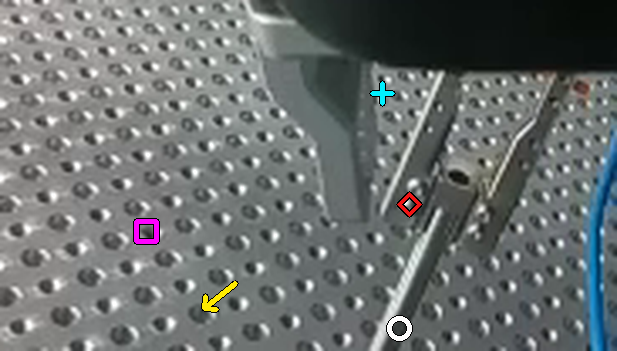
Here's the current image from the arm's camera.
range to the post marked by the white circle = 30 cm
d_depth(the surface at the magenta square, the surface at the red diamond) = 13 cm
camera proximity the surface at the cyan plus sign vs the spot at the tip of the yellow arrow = the spot at the tip of the yellow arrow
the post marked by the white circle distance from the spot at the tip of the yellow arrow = 10 cm
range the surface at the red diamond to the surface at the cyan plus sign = 25 cm
